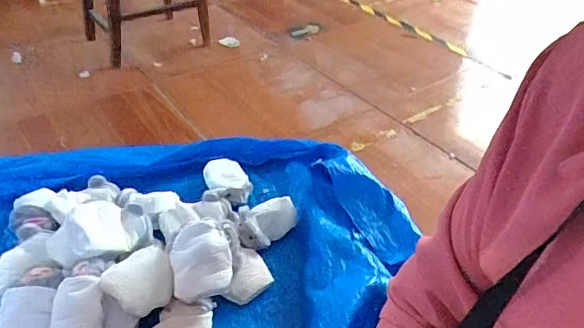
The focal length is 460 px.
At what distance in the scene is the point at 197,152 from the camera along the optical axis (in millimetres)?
1296

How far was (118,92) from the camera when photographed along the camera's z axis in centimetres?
144.9

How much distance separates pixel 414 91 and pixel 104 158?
1153mm

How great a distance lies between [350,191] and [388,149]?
348 mm

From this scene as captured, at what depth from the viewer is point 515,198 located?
10.53 inches

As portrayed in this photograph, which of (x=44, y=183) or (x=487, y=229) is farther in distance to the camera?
(x=44, y=183)

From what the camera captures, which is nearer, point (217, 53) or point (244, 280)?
point (244, 280)

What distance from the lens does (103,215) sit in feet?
3.316

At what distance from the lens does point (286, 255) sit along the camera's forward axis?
1077 millimetres

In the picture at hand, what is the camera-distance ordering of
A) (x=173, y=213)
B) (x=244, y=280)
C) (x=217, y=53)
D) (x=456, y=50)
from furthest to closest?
(x=456, y=50) → (x=217, y=53) → (x=173, y=213) → (x=244, y=280)

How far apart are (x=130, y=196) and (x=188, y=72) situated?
89.7 cm

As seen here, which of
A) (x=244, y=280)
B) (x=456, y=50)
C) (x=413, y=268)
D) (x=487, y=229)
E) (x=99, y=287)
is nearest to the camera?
(x=487, y=229)

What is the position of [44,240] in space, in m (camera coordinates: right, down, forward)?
(-0.543, 0.167, 1.002)

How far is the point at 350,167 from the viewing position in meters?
1.238

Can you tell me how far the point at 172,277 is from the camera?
36.88 inches

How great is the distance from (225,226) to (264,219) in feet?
0.377

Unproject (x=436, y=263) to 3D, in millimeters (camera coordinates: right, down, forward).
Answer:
(118, 81, 373)

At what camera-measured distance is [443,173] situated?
4.510ft

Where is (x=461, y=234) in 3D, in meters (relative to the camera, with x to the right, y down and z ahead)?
(0.125, 0.052, 0.336)

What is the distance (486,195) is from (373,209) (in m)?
0.871

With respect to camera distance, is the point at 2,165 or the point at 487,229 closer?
the point at 487,229

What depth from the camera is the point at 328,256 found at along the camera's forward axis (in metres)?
1.004

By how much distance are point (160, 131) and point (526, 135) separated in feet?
4.446
